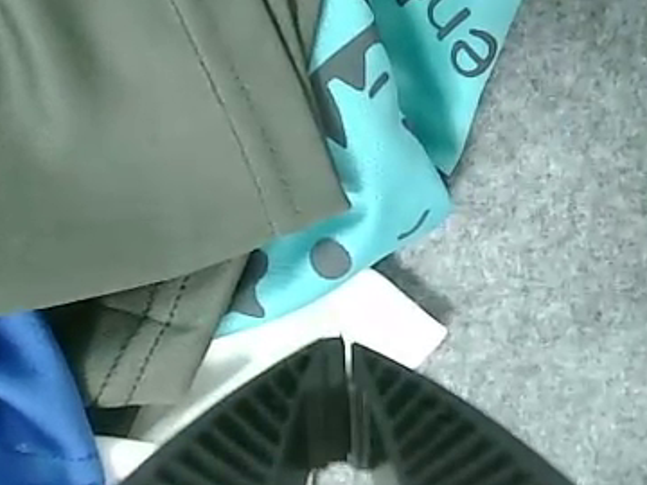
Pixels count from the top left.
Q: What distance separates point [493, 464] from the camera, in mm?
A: 99mm
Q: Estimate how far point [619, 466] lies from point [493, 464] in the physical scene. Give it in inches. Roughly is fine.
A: 7in
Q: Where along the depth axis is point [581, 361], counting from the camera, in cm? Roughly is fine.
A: 24cm
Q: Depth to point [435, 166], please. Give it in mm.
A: 218mm
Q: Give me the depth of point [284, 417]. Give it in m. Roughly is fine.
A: 0.11m
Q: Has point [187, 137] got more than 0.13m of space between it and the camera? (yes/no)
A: Yes
